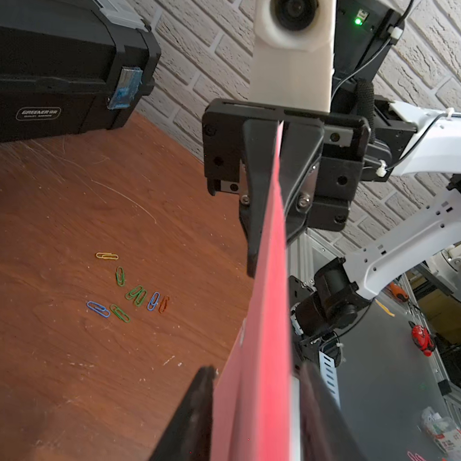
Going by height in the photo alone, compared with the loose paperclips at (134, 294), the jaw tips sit lower.
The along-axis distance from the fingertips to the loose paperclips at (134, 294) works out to 0.240 metres.
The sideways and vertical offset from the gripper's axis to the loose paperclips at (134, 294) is 0.161 metres left and 0.192 metres down.
